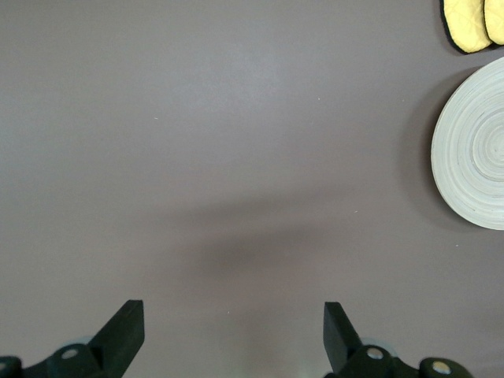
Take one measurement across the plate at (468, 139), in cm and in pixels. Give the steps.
Physical span: about 24.6 cm
Edge pixels: (467, 79), (467, 220)
Span in the image = 220 - 79 = 141 px
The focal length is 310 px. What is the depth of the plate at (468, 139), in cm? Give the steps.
Distance = focal length * physical span / span in the image = 310 * 24.6 / 141 = 54.1 cm
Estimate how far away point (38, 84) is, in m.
0.51
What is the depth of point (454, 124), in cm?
51.1
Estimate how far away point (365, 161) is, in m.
0.54
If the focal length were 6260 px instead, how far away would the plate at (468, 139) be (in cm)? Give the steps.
Distance = focal length * physical span / span in the image = 6260 * 24.6 / 141 = 1092.2 cm
